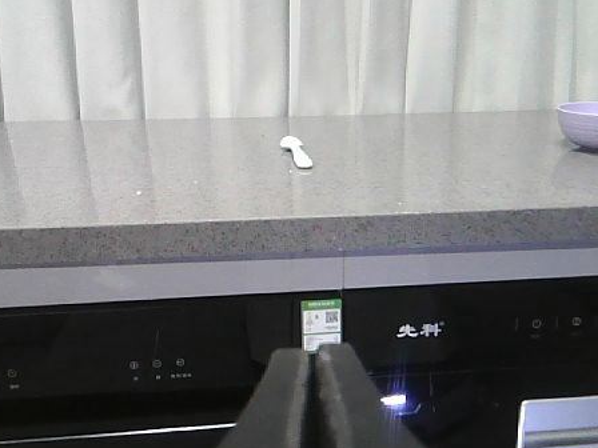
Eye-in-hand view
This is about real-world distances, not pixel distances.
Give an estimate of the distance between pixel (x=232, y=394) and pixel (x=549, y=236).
36.8 cm
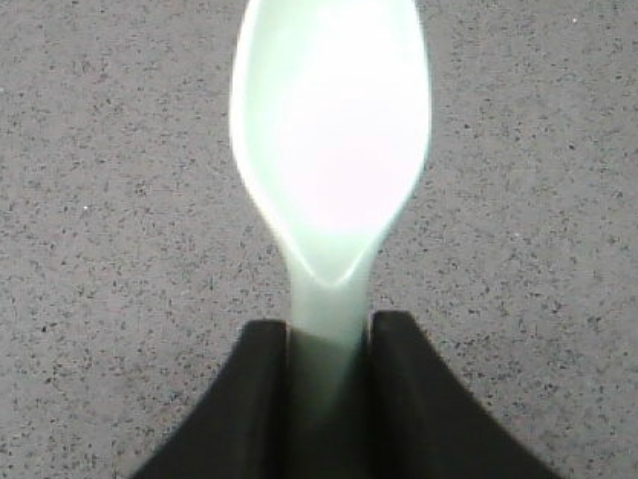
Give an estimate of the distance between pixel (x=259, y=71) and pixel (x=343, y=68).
1.6 cm
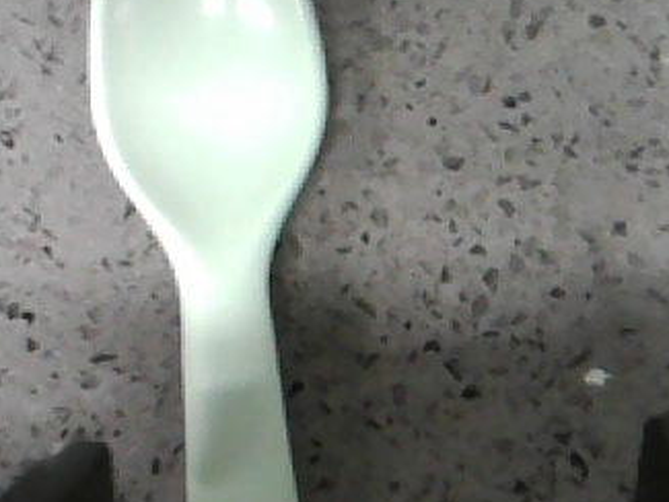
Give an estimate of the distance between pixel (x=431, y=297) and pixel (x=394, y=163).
2.1 cm
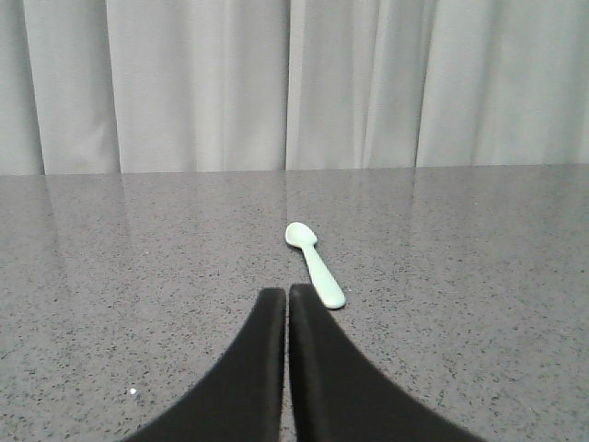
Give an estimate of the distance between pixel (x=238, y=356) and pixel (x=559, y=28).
86.9 cm
